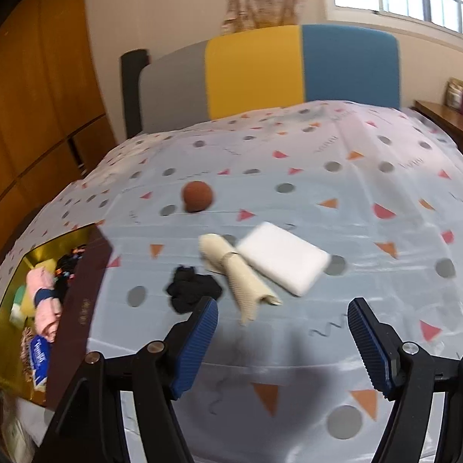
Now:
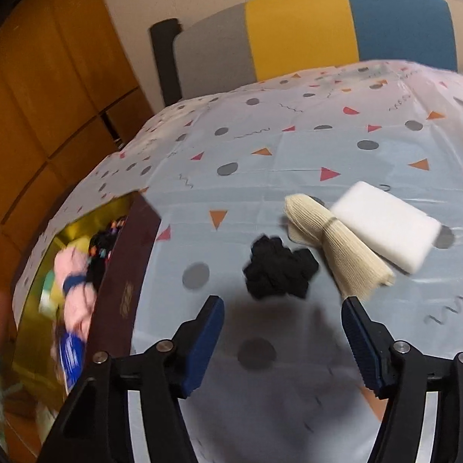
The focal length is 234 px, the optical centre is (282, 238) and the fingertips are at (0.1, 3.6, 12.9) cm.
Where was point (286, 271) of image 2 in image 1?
[196, 293]
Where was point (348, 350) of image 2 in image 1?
[243, 354]
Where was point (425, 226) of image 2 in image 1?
[315, 257]
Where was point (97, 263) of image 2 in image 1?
[62, 282]
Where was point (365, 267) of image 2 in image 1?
[247, 291]
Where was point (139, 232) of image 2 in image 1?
[96, 259]
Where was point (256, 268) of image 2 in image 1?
[174, 290]
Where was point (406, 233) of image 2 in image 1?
[295, 263]
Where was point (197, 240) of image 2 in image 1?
[139, 268]
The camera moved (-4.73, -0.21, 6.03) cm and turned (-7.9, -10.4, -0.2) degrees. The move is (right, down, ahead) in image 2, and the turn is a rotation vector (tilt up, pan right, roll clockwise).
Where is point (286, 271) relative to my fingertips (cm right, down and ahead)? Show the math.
Match in image 1: (196, 293)
Lens distortion: too large to triangulate
Estimated depth ≈ 16.3 cm
Right of the camera = (x − centre x) × depth ÷ focal length = (286 − 282) × 16.3 ÷ 234 = 0.3 cm
Down from the camera = (y − centre y) × depth ÷ focal length = (271 − 238) × 16.3 ÷ 234 = 2.3 cm
Offset = (right, down, depth) − fingertips = (0.3, 2.3, 16.3) − (0.1, 3.6, 12.9) = (0.2, -1.3, 3.4) cm
Between the fingers? no
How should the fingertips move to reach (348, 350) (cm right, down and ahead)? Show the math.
Match in image 1: (243, 354)
Lens distortion: too large to triangulate
Estimated depth ≈ 15.0 cm
Right of the camera ≈ 4.8 cm
Down from the camera ≈ 8.1 cm
Offset = (right, down, depth) − fingertips = (4.8, 8.1, 15.0) − (0.1, 3.6, 12.9) = (4.7, 4.5, 2.1) cm
Between the fingers? no
